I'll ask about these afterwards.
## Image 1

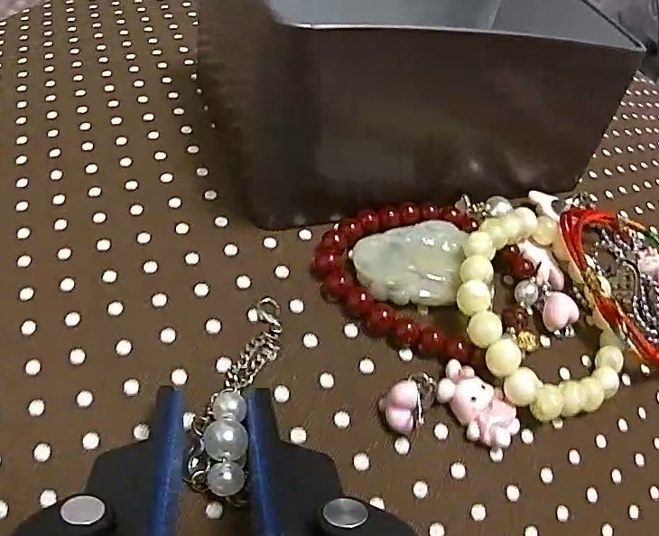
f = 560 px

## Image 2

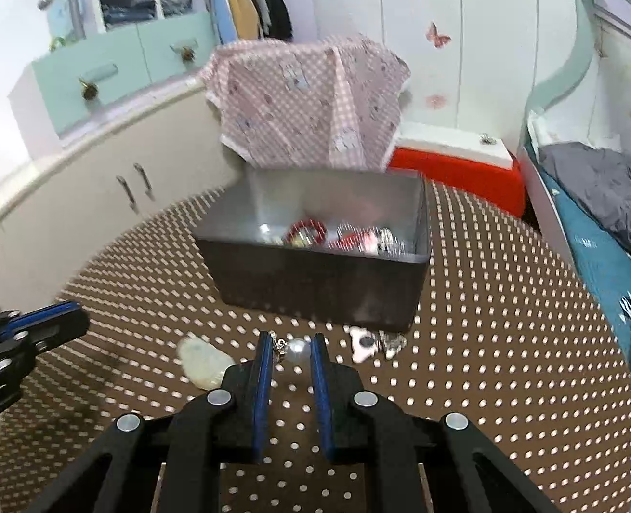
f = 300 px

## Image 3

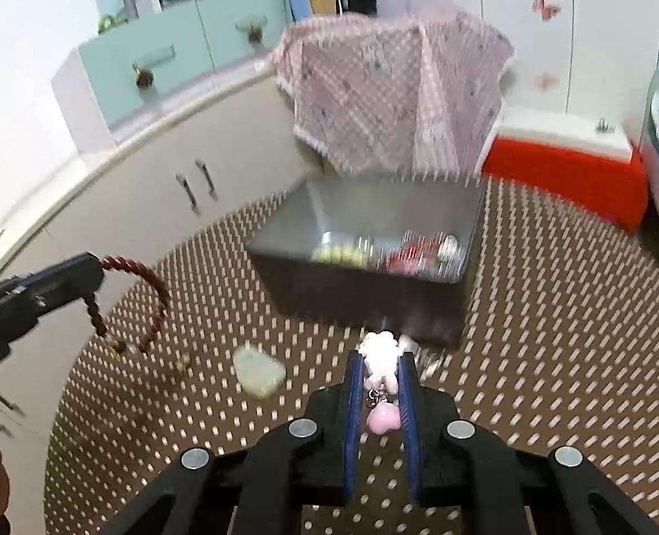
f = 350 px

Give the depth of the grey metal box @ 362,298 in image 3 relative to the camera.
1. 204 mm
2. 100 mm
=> 1
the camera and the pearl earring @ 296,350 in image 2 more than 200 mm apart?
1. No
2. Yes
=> 1
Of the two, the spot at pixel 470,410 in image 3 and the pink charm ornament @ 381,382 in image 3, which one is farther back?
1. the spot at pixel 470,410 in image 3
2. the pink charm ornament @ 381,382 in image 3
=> 1
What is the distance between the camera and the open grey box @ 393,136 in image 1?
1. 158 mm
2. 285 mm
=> 1
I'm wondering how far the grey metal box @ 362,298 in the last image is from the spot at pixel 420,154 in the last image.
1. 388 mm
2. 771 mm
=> 2
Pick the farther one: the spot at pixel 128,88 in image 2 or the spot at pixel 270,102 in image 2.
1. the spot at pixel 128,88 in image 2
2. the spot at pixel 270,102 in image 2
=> 2
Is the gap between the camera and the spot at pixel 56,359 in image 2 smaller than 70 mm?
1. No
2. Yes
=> 1
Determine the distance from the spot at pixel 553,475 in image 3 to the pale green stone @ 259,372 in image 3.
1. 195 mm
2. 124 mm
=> 1
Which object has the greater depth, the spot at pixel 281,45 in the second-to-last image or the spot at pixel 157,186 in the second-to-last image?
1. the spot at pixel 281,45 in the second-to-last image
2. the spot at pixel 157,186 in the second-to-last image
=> 1
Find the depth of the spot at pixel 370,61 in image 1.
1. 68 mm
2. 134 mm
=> 2
